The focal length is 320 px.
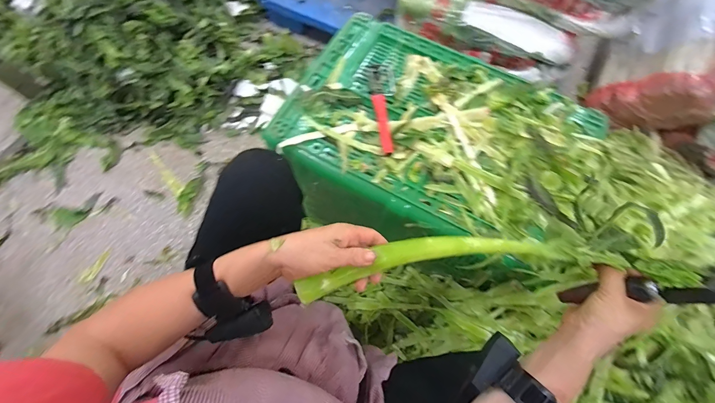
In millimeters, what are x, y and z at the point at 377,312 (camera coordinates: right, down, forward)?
(45, 254, 730)

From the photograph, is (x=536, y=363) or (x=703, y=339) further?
(x=703, y=339)

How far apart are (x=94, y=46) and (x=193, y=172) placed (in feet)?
1.373

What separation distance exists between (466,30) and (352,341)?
81.4 cm

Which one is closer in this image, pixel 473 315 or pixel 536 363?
pixel 536 363

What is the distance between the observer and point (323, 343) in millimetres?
453

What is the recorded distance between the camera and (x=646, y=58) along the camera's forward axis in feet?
3.209

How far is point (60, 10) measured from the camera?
0.898 meters

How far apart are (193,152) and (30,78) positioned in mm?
626

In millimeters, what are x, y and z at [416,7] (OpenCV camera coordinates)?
(155, -506, 831)

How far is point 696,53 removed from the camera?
0.864 m

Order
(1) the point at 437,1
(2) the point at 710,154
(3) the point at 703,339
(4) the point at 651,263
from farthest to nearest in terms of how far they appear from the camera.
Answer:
(2) the point at 710,154
(1) the point at 437,1
(3) the point at 703,339
(4) the point at 651,263

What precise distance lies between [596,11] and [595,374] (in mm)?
815

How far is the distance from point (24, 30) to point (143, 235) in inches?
31.25

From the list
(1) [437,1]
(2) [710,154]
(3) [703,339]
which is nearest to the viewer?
(3) [703,339]

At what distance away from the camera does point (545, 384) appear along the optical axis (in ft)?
1.235

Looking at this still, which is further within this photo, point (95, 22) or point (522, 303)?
point (95, 22)

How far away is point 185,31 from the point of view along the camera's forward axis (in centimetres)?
96.7

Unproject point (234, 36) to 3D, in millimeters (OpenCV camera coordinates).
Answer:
(-416, -559, 1082)

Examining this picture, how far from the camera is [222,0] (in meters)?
1.092

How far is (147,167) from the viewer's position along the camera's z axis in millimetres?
953

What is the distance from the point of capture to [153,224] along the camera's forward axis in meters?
0.897

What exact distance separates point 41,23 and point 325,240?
126.6 cm
